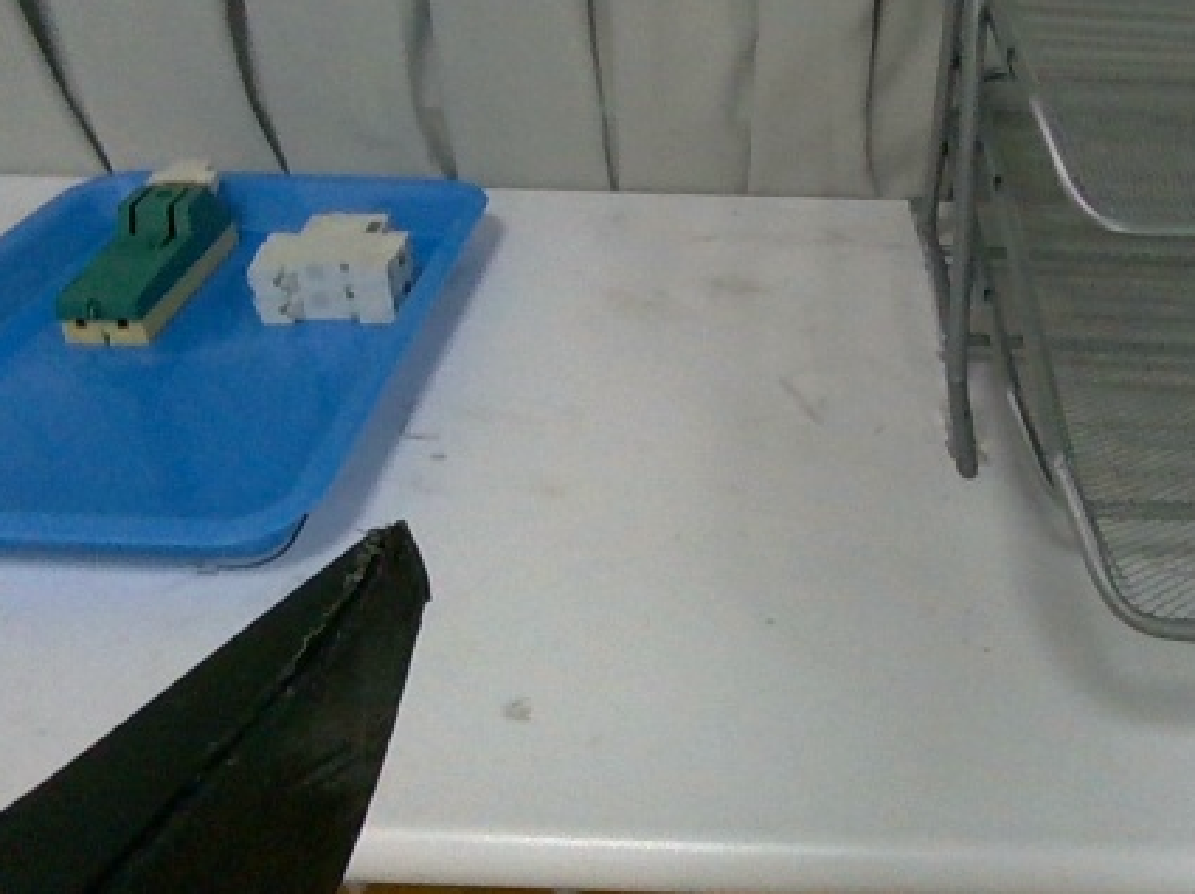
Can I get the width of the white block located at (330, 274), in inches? 3.4 in, roughly.
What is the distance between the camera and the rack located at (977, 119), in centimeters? Depth: 51.2 cm.
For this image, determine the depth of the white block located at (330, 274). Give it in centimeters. It's roughly 59.7 cm from the lens.
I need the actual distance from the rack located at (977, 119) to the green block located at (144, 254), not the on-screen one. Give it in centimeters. Roughly 45.8 cm.
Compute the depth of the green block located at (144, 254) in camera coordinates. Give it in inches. Approximately 24.5 in.
